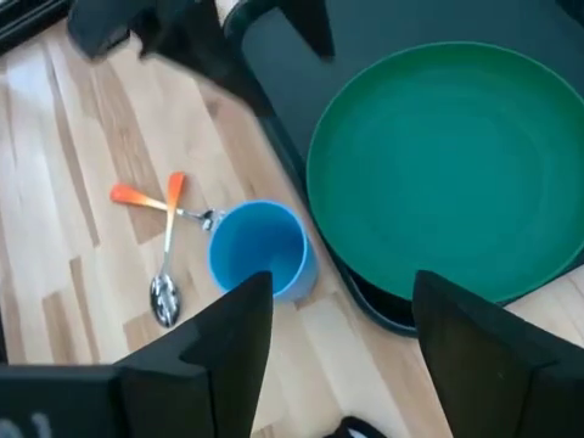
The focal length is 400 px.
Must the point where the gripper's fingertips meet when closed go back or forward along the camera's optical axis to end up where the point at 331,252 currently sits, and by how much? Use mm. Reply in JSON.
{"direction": "forward", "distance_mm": 272}

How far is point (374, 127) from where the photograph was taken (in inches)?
16.09

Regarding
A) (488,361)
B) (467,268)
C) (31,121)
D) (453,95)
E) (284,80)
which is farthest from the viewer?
(31,121)

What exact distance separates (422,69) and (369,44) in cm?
10.0

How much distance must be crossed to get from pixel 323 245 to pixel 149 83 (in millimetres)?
349

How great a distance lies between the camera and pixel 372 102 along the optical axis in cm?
40.9

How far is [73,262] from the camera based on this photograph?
478 millimetres

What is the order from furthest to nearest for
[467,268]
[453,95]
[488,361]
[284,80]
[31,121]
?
1. [31,121]
2. [284,80]
3. [453,95]
4. [467,268]
5. [488,361]

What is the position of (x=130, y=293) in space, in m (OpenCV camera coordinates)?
(-0.176, 0.082, 0.437)

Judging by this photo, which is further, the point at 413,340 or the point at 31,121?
the point at 31,121

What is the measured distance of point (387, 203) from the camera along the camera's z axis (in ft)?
1.26

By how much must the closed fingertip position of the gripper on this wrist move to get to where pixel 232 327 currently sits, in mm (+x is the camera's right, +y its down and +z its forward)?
(-25, 0, -36)

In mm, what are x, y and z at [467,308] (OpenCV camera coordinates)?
(35, 18, 78)

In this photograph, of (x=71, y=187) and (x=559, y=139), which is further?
(x=71, y=187)

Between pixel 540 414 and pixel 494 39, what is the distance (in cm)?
47.8

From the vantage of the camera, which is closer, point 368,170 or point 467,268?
point 467,268

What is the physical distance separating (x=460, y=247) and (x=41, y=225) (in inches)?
19.67

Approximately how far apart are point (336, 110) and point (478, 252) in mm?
193

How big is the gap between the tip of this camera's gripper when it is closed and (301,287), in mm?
233

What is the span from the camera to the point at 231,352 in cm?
6.9

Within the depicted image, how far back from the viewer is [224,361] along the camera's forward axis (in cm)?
6.5

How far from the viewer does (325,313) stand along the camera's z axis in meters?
0.37

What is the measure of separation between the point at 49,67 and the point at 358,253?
57.4cm

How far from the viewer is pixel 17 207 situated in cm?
53.7

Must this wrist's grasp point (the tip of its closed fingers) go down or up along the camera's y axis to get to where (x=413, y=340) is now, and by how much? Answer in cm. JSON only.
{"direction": "down", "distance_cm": 8.8}

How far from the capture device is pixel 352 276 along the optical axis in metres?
0.36

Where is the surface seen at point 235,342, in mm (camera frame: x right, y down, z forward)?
(-10, 22, 70)
